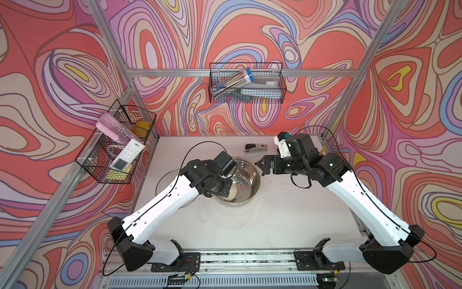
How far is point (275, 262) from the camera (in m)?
0.761
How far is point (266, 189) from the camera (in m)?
0.971
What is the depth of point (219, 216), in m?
0.878
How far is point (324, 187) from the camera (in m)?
0.477
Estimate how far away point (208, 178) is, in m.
0.463
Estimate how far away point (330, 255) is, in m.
0.626
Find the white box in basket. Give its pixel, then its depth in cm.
(266, 86), 90.0 cm
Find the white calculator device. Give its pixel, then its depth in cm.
(122, 161), 70.4 cm
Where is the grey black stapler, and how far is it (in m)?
(249, 148), 1.103 m
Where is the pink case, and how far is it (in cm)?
(120, 131), 73.4 cm
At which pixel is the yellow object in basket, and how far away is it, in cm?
(141, 129), 79.0 cm
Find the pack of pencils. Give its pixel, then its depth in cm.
(245, 77), 79.1 cm
